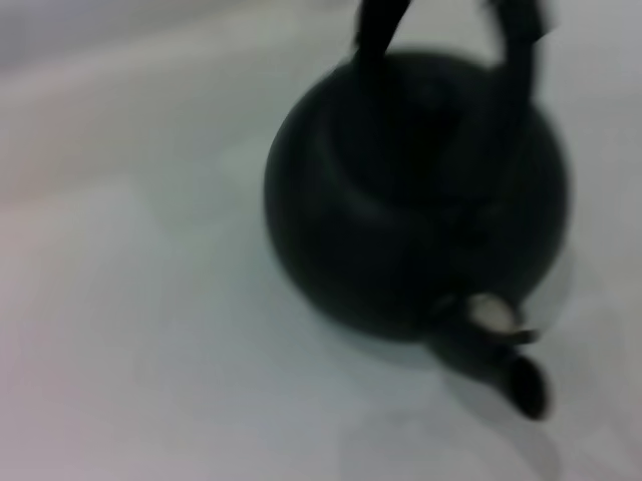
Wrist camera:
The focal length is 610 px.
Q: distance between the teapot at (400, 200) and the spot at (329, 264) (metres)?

approx. 0.039 m

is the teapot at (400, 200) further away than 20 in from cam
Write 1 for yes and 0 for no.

0

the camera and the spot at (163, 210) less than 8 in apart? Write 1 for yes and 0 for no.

0

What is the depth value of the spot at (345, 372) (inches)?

approx. 11.1 in

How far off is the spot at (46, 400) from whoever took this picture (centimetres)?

approx. 27.3 cm

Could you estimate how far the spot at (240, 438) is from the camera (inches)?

approx. 10.4 in

